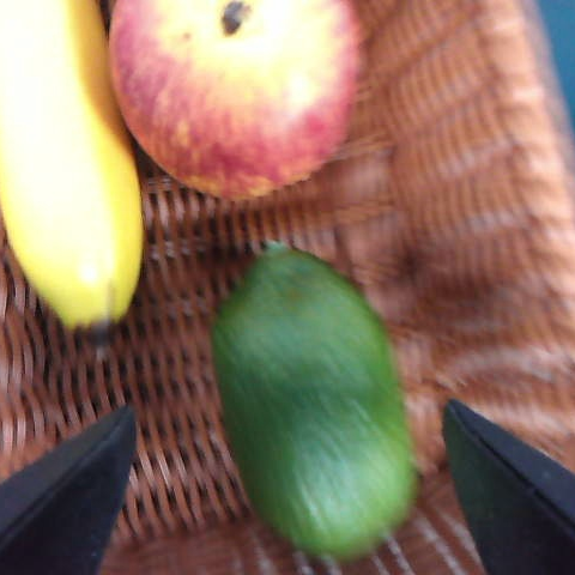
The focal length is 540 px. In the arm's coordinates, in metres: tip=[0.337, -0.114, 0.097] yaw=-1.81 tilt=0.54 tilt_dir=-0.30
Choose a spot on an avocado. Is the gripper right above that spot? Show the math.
Avocado: pixel (313, 400)
Going straight down, the gripper lands at: (294, 415)
Error right in the picture ≈ 0.005 m
Error up in the picture ≈ 0.003 m
Picture right, in the arm's axes = (cos(yaw), sin(yaw)) = (cos(-1.81), sin(-1.81)) = (-0.237, -0.972)
Picture up, in the arm's axes = (-sin(yaw), cos(yaw)) = (0.972, -0.237)
Move = error right × picture right + error up × picture up = 0.005 × (-0.237, -0.972) + 0.003 × (0.972, -0.237) = (0.002, -0.006) m
Target = tip + move = (0.337, -0.114) + (0.002, -0.006) = (0.339, -0.120) m
Distance to move = √(0.002² + (-0.006)²) = 0.006 m
Lined up (within 0.02 m)? 0.006 < 0.02, so yes
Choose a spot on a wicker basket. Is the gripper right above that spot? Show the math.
Wicker basket: pixel (476, 240)
Going straight down, the gripper lands at: (294, 415)
Error right in the picture ≈ 0.058 m
Error up in the picture ≈ 0.051 m
Picture right, in the arm's axes = (cos(yaw), sin(yaw)) = (cos(-1.81), sin(-1.81)) = (-0.237, -0.972)
Picture up, in the arm's axes = (-sin(yaw), cos(yaw)) = (0.972, -0.237)
Move = error right × picture right + error up × picture up = 0.058 × (-0.237, -0.972) + 0.051 × (0.972, -0.237) = (0.036, -0.068) m
Target = tip + move = (0.337, -0.114) + (0.036, -0.068) = (0.373, -0.182) m
Distance to move = √(0.036² + (-0.068)²) = 0.077 m
Lined up (within 0.02 m)? 0.077 ≥ 0.02, so no
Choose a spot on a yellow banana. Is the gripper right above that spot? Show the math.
Yellow banana: pixel (56, 156)
Going straight down, the gripper lands at: (294, 415)
Error right in the picture ≈ -0.065 m
Error up in the picture ≈ 0.071 m
Picture right, in the arm's axes = (cos(yaw), sin(yaw)) = (cos(-1.81), sin(-1.81)) = (-0.237, -0.972)
Picture up, in the arm's axes = (-sin(yaw), cos(yaw)) = (0.972, -0.237)
Move = error right × picture right + error up × picture up = -0.065 × (-0.237, -0.972) + 0.071 × (0.972, -0.237) = (0.084, 0.046) m
Target = tip + move = (0.337, -0.114) + (0.084, 0.046) = (0.421, -0.068) m
Distance to move = √(0.084² + 0.046²) = 0.096 m
Lined up (within 0.02 m)? 0.096 ≥ 0.02, so no
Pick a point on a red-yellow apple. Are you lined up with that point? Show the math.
Red-yellow apple: pixel (234, 90)
Going straight down, the gripper lands at: (294, 415)
Error right in the picture ≈ -0.014 m
Error up in the picture ≈ 0.080 m
Picture right, in the arm's axes = (cos(yaw), sin(yaw)) = (cos(-1.81), sin(-1.81)) = (-0.237, -0.972)
Picture up, in the arm's axes = (-sin(yaw), cos(yaw)) = (0.972, -0.237)
Move = error right × picture right + error up × picture up = -0.014 × (-0.237, -0.972) + 0.080 × (0.972, -0.237) = (0.081, -0.005) m
Target = tip + move = (0.337, -0.114) + (0.081, -0.005) = (0.418, -0.119) m
Distance to move = √(0.081² + (-0.005)²) = 0.081 m
Lined up (within 0.02 m)? 0.081 ≥ 0.02, so no
